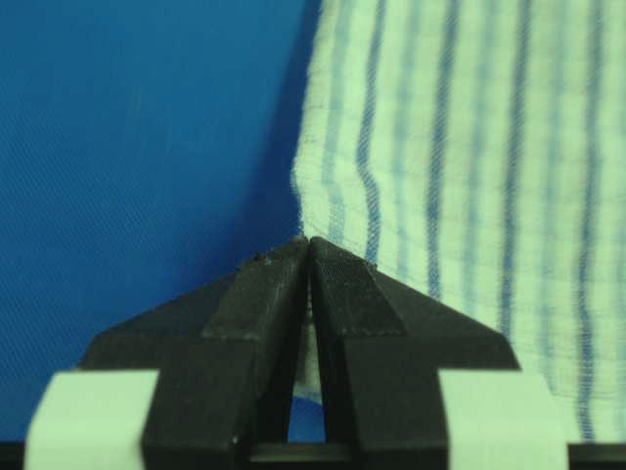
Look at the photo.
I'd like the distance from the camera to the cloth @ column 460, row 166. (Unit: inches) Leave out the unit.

8.2

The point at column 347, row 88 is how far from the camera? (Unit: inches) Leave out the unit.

8.2

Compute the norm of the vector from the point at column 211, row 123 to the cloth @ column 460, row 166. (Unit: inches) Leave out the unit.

3.3

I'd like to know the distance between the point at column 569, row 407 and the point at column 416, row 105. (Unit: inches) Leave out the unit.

4.3

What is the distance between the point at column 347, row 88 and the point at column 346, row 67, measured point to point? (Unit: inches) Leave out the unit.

0.3

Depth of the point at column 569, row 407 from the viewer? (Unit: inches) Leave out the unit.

7.7

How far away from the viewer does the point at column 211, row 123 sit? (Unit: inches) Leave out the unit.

8.2

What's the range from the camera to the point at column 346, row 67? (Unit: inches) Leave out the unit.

8.3

